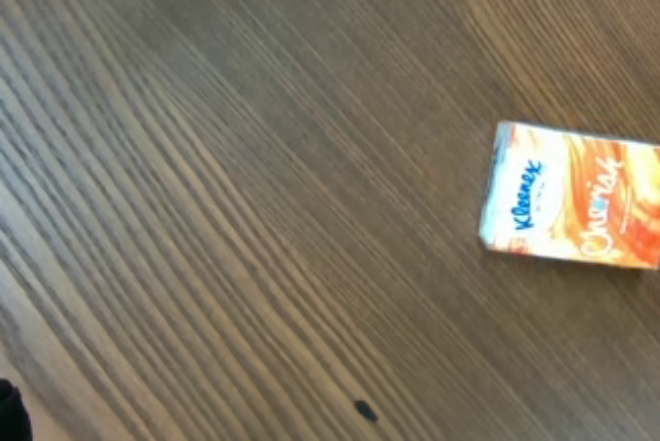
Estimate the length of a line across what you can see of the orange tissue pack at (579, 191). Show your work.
Actual span ≈ 5.0 cm
Opposite edges: (569, 258), (589, 135)
Span in the image = √((589 − 569)² + (258 − 135)²) = 125 px
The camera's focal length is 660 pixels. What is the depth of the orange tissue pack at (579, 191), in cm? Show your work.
Depth = focal length × actual span ÷ span in the image = 660 × 5.0 ÷ 125 = 26.4 cm
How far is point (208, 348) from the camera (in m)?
0.28
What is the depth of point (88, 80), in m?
0.27
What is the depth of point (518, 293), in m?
0.29
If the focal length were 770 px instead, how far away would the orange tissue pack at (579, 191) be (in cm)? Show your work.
Depth = focal length × actual span ÷ span in the image = 770 × 5.0 ÷ 125 = 30.8 cm
